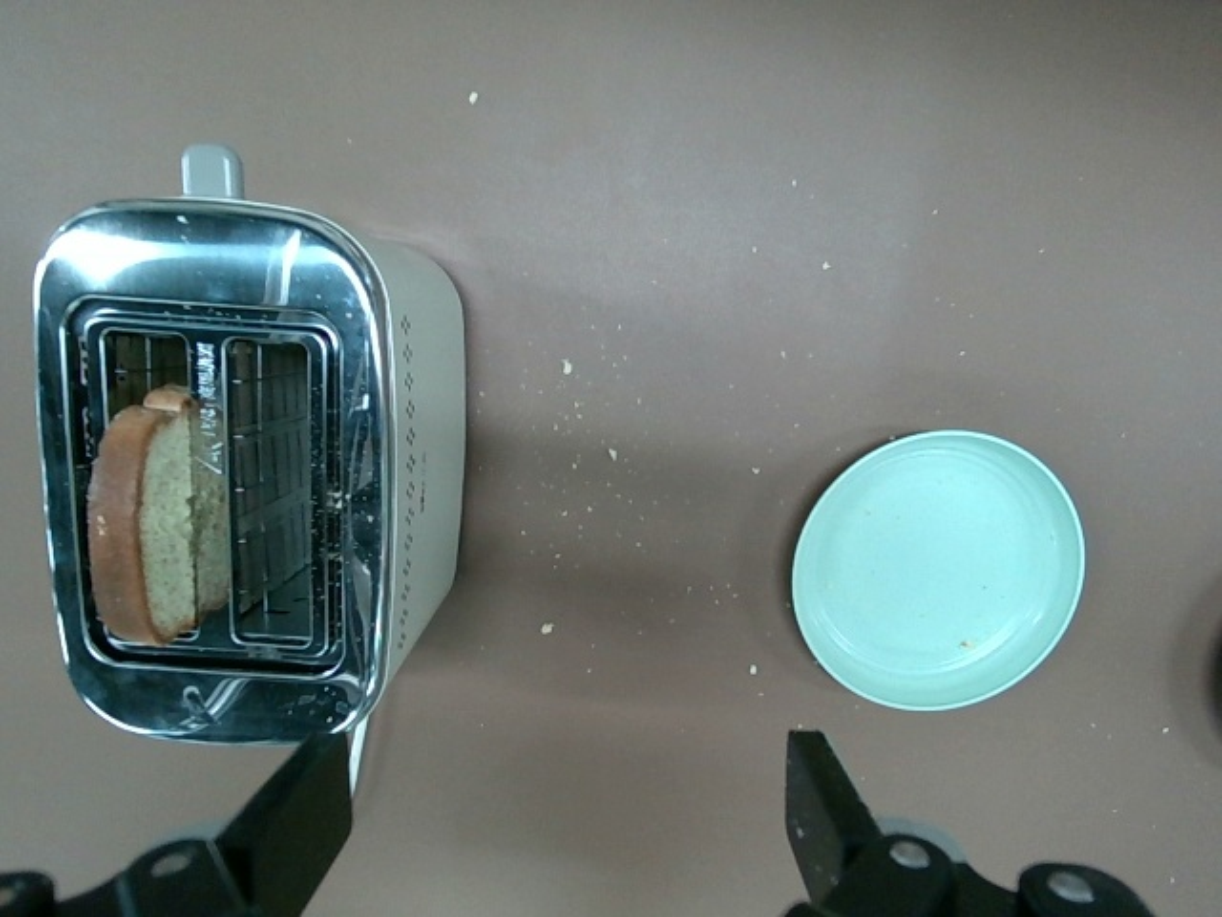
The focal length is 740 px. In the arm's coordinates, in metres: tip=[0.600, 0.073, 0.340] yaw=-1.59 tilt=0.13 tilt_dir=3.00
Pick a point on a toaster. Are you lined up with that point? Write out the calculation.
Toaster: pixel (411, 478)
Going straight down, the gripper lands at: (609, 450)
Error right in the image ~ -0.092 m
Error up in the image ~ 0.016 m (measured parallel to the ground, though from here the point appears below the landing spot)
Image right, in the arm's axes = (cos(yaw), sin(yaw)) = (cos(-1.59), sin(-1.59)) = (-0.019, -1.000)
Image up, in the arm's axes = (-sin(yaw), cos(yaw)) = (1.000, -0.019)
Move = error right * image right + error up * image up = -0.092 * (-0.019, -1.000) + 0.016 * (1.000, -0.019) = (0.018, 0.092) m
Goal = tip + move = (0.600, 0.073) + (0.018, 0.092) = (0.618, 0.165) m
Length of the move = sqrt(0.018**2 + 0.092**2) = 0.094 m
Lined up (within 0.02 m)? 0.094 >= 0.02, so no
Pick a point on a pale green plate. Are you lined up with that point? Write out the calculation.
Pale green plate: pixel (940, 570)
Going straight down, the gripper lands at: (609, 450)
Error right in the image ~ 0.230 m
Error up in the image ~ -0.090 m
Image right, in the arm's axes = (cos(yaw), sin(yaw)) = (cos(-1.59), sin(-1.59)) = (-0.019, -1.000)
Image up, in the arm's axes = (-sin(yaw), cos(yaw)) = (1.000, -0.019)
Move = error right * image right + error up * image up = 0.230 * (-0.019, -1.000) + (-0.090) * (1.000, -0.019) = (-0.094, -0.228) m
Goal = tip + move = (0.600, 0.073) + (-0.094, -0.228) = (0.506, -0.155) m
Length of the move = sqrt((-0.094)**2 + (-0.228)**2) = 0.247 m
Lined up (within 0.02 m)? 0.247 >= 0.02, so no
